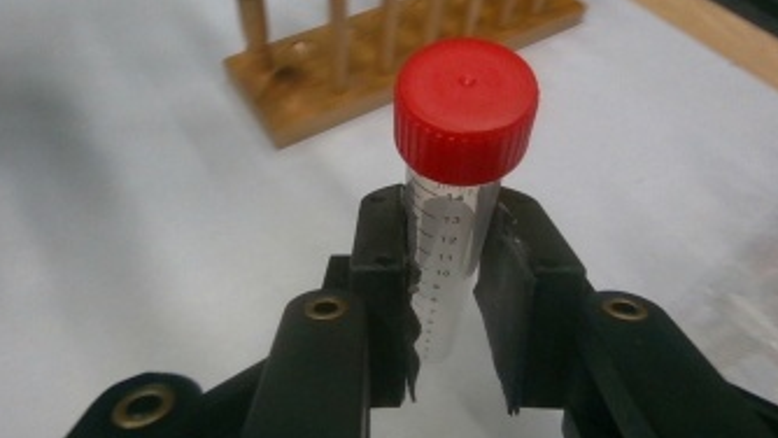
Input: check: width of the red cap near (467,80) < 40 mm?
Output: Yes
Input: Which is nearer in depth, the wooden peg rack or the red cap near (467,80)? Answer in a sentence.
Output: Comparing how far the wooden peg rack and the red cap near (467,80) are from the camera, the nearer is the red cap.
